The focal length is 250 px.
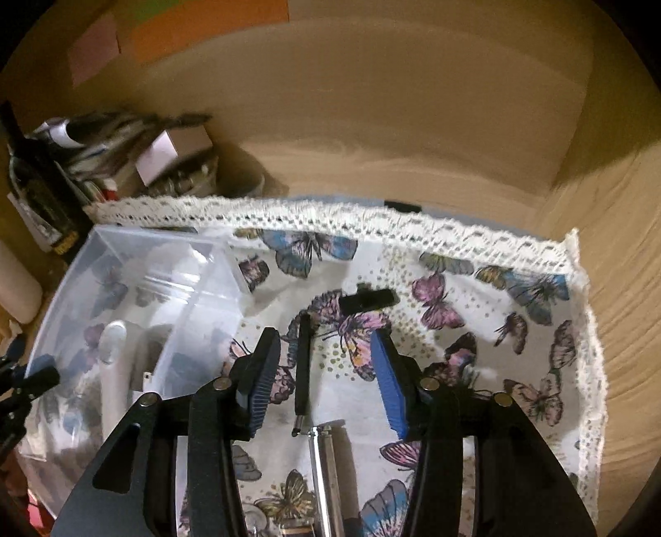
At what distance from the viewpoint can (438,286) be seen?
203mm

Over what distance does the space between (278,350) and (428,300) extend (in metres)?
0.138

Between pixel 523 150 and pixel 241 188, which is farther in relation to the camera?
pixel 241 188

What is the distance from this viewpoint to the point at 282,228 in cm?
24.2

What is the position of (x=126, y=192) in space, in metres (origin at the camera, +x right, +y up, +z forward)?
(-0.239, 0.099, 0.229)

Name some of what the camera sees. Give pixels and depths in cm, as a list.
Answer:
- black rod (303, 364): 17.4 cm

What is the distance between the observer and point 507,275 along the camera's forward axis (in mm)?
202

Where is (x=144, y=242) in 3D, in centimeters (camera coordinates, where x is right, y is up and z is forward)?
(-14.0, 2.5, 16.3)

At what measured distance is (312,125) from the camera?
242 mm

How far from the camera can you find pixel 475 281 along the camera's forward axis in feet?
0.669

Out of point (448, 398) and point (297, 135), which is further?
point (297, 135)

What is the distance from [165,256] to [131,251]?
2.08 inches

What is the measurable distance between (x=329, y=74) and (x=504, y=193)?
0.239m

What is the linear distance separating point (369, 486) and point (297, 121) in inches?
13.01

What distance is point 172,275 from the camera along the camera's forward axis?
0.681 feet

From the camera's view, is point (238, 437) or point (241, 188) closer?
point (238, 437)

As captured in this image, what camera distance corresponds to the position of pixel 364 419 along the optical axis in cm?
15.0

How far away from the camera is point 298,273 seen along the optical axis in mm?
219
